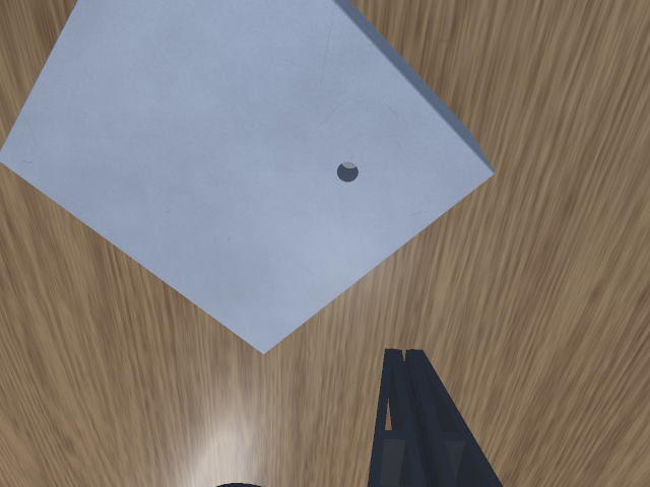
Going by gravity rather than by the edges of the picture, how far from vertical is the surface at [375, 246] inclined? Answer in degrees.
90
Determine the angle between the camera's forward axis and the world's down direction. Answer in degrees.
31
